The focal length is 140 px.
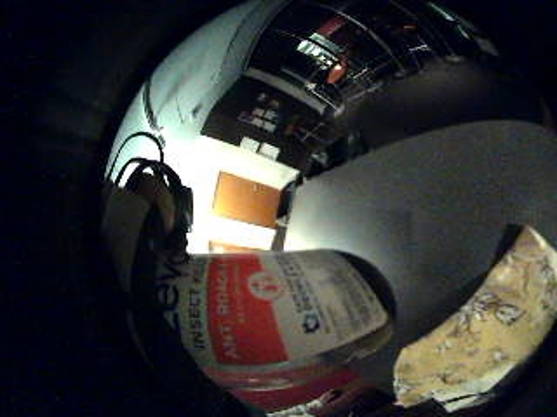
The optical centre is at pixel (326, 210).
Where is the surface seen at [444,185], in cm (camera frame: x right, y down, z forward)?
(20.9, -4.5, 19.2)

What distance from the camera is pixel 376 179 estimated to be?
1.021 feet

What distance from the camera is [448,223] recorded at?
0.173 metres

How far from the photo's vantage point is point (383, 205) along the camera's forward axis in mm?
277

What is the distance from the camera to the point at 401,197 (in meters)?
0.254

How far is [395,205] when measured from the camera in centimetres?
25.6

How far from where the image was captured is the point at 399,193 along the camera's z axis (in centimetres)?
25.8

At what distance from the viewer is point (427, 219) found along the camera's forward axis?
203 millimetres

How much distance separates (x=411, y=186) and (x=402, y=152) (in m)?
0.095

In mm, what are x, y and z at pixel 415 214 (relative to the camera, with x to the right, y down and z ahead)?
(157, 8, 222)

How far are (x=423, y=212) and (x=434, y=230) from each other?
3.7 centimetres

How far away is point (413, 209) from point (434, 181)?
6.7 centimetres

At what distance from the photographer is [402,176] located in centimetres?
26.3

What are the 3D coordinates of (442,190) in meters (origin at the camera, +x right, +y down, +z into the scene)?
(0.203, -0.035, 0.193)

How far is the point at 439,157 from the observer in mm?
205
